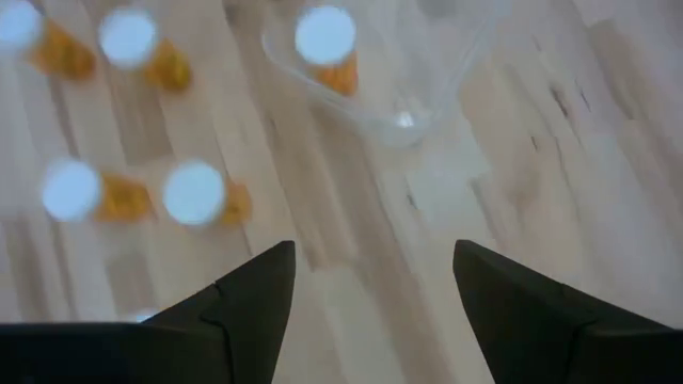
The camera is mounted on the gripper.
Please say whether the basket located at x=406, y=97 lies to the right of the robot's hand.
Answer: Yes.
